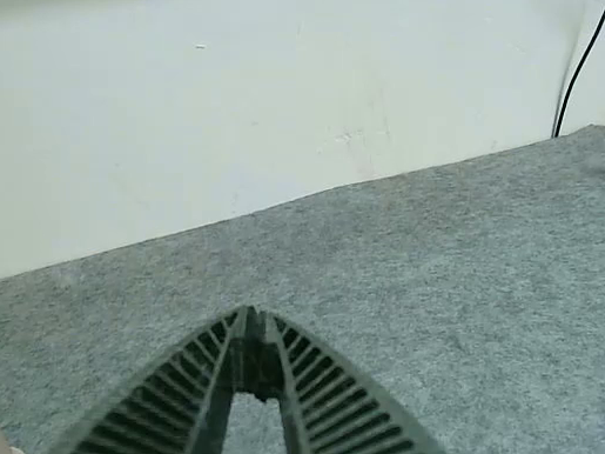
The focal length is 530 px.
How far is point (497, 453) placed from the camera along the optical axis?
25.3cm

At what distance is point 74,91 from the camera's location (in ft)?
1.35

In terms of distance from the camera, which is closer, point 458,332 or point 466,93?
point 458,332

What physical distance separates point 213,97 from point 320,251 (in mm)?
158

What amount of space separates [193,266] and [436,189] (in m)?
0.23

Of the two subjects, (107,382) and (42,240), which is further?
(42,240)

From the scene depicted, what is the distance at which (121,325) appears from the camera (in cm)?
37.5

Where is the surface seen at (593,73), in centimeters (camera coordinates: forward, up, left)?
(55.0, 15.7, -29.8)

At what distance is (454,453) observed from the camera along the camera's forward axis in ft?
0.84

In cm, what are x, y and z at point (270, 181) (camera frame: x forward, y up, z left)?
(49.4, 4.2, 3.0)

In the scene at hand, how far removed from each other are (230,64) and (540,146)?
326 mm

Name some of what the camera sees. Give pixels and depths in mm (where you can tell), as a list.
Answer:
- black cable (597, 32)
- white wall (254, 80): 450 mm

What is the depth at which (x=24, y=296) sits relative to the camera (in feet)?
1.40

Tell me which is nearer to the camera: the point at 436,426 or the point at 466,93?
the point at 436,426

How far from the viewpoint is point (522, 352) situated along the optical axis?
1.007ft

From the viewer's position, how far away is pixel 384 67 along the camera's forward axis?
0.48 meters

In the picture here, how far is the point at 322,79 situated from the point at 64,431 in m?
0.33

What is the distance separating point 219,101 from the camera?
17.67 inches
